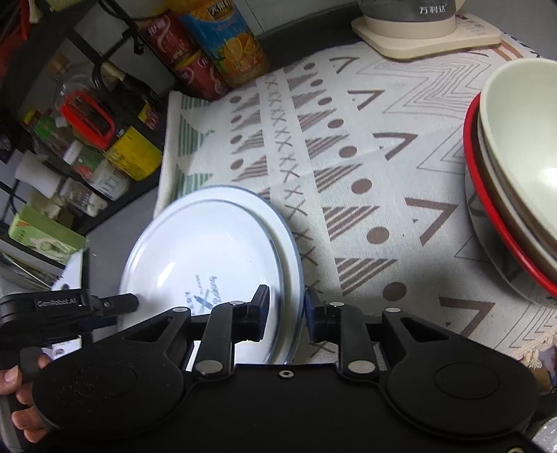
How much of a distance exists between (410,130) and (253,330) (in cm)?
22.3

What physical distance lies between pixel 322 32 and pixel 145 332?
1.513ft

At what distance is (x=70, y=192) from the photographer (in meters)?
0.330

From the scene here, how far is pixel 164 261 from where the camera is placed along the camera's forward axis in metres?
0.208

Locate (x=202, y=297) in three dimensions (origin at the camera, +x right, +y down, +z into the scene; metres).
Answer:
(-0.064, 0.052, 0.188)

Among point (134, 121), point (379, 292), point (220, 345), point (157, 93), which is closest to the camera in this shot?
point (220, 345)

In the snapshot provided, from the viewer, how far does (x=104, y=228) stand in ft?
1.269

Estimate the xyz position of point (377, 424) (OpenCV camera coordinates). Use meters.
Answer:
(0.018, 0.038, 0.038)

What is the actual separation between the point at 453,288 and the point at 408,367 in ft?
0.432

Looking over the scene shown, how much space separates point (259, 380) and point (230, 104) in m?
0.379

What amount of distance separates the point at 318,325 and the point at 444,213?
0.146 m

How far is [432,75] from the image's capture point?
0.232 meters

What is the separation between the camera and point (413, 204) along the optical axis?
18.8 centimetres

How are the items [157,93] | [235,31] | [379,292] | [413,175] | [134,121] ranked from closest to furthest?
[379,292] < [413,175] < [134,121] < [235,31] < [157,93]

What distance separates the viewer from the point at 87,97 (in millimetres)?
220

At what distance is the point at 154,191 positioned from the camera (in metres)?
0.353

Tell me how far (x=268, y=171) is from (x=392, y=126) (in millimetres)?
134

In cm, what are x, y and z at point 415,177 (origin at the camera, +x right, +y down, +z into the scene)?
(10.9, -4.3, 19.5)

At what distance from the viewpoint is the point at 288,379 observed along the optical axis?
54 mm

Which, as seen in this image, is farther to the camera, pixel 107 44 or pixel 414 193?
pixel 107 44

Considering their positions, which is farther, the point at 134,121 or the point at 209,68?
the point at 209,68

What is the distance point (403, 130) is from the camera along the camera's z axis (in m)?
0.218
